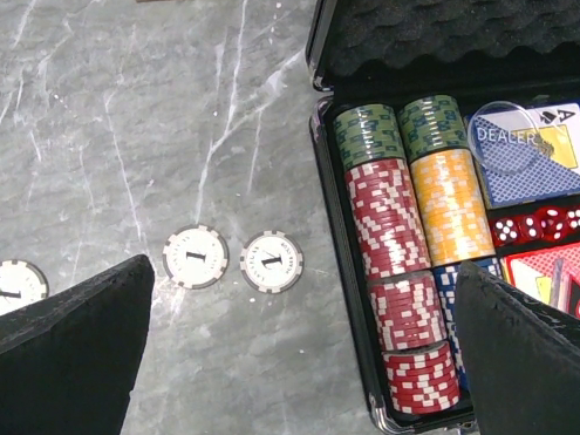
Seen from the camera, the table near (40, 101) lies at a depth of 333 millimeters.
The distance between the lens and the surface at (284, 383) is 314 millimeters.
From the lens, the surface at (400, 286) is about 285 millimeters away.
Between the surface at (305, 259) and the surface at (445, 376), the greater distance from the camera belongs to the surface at (305, 259).
